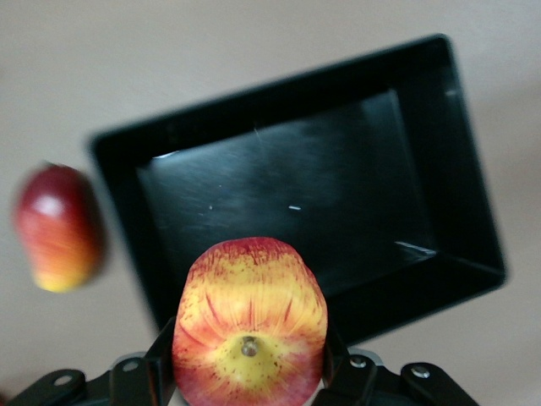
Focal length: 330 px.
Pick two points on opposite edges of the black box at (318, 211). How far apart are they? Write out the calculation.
Real size ≈ 32.7 cm
Endpoints: (134, 266), (478, 164)
Size in the image = √((478 - 134)² + (266 - 164)²) = 359 px
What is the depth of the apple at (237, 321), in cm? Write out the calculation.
Real size ≈ 5.9 cm
Endpoints: (176, 321), (327, 321)
Size in the image = 327 - 176 = 151 px
Depth = focal length · real size / size in the image = 330 · 5.9 / 151 = 12.9 cm
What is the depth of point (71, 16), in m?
0.330
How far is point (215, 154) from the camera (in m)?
0.359
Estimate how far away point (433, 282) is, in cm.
34.9
